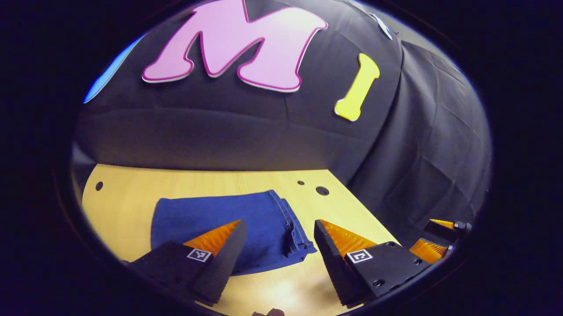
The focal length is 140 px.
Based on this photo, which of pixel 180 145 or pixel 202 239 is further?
pixel 180 145

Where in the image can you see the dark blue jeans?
(246, 219)

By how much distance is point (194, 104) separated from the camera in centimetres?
20.4

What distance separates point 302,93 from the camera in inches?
10.66

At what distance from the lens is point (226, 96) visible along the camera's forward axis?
22.0 centimetres

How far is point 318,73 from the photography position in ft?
0.787

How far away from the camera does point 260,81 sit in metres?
0.218

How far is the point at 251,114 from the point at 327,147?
0.272 meters

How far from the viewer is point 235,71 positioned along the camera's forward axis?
19.1cm

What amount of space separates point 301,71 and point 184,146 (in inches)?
12.23

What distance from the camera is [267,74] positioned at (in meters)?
0.210

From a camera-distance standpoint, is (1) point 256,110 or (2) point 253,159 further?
(2) point 253,159

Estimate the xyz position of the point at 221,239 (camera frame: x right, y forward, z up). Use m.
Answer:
(-0.047, 0.088, -0.071)

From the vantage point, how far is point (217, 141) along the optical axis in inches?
11.36

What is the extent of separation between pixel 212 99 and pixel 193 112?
0.154 feet

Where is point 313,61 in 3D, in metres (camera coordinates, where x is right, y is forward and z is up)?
(0.067, 0.216, 0.230)

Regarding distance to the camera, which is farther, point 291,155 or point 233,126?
point 291,155

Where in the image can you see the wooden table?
[123,197]

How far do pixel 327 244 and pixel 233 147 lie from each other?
29.7 cm
